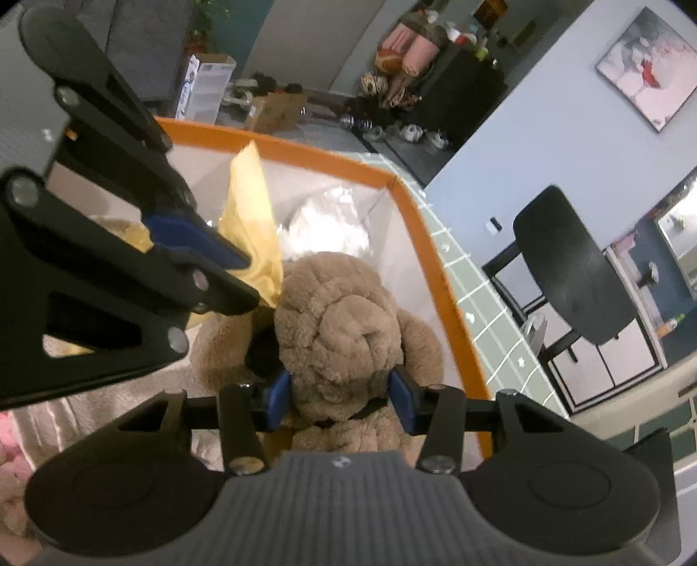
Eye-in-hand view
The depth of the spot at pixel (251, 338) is fourteen centimetres.
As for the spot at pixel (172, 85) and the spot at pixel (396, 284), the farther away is the spot at pixel (172, 85).
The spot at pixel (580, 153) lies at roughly one hundred twelve centimetres from the camera.
